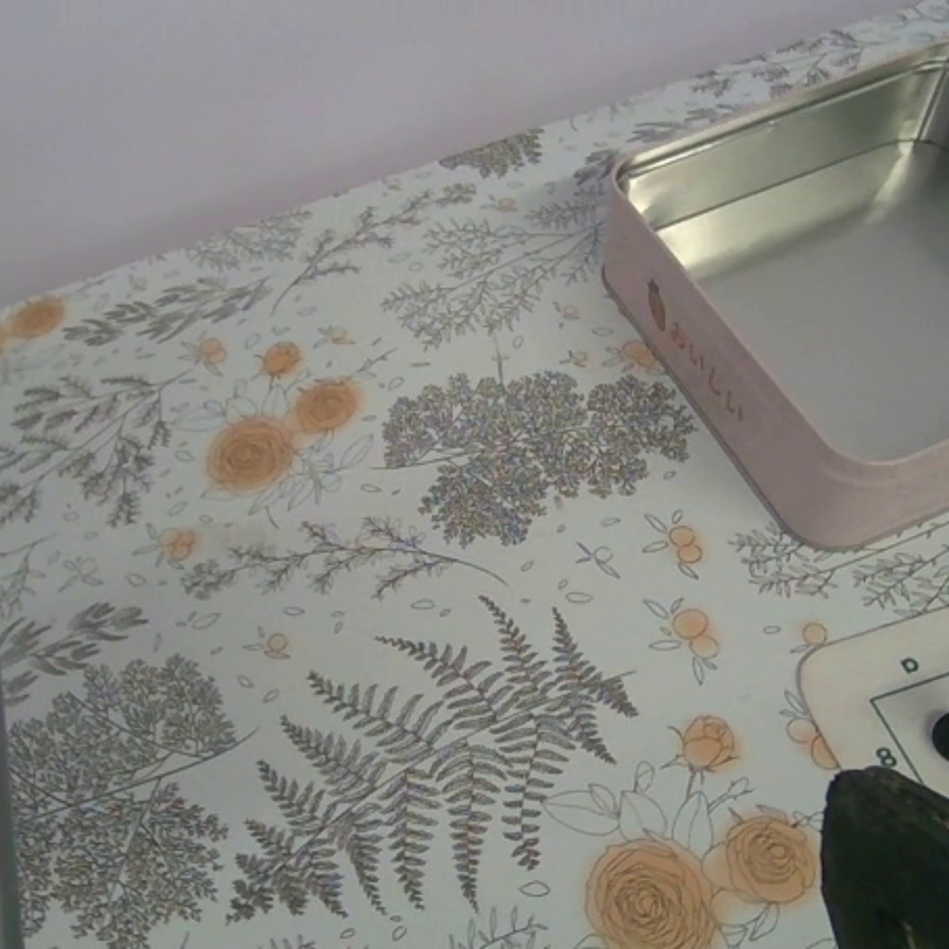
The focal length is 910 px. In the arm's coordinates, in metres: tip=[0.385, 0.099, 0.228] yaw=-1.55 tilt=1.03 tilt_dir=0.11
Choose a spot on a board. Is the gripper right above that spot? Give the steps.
Board: pixel (916, 668)
Going straight down, the gripper lands: below the picture
Gap right in the picture ≈ 0.150 m
Gap up in the picture ≈ 0.100 m
Picture right, in the arm's axes = (cos(yaw), sin(yaw)) = (cos(-1.55), sin(-1.55)) = (0.021, -1.000)
Picture up, in the arm's axes = (-sin(yaw), cos(yaw)) = (1.000, 0.021)
Move = gap right × picture right + gap up × picture up = 0.150 × (0.021, -1.000) + 0.100 × (1.000, 0.021) = (0.103, -0.148) m
Goal = tip + move = (0.385, 0.099) + (0.103, -0.148) = (0.488, -0.049) m
Distance to move = √(0.103² + (-0.148)²) = 0.180 m
Lined up (within 0.02 m)? 0.180 ≥ 0.02, so no
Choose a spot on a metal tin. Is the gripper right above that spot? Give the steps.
Metal tin: pixel (935, 293)
Going straight down, the gripper lands: below the picture
Gap right in the picture ≈ 0.210 m
Gap up in the picture ≈ 0.271 m
Picture right, in the arm's axes = (cos(yaw), sin(yaw)) = (cos(-1.55), sin(-1.55)) = (0.021, -1.000)
Picture up, in the arm's axes = (-sin(yaw), cos(yaw)) = (1.000, 0.021)
Move = gap right × picture right + gap up × picture up = 0.210 × (0.021, -1.000) + 0.271 × (1.000, 0.021) = (0.275, -0.204) m
Goal = tip + move = (0.385, 0.099) + (0.275, -0.204) = (0.660, -0.105) m
Distance to move = √(0.275² + (-0.204)²) = 0.342 m
Lined up (within 0.02 m)? 0.342 ≥ 0.02, so no
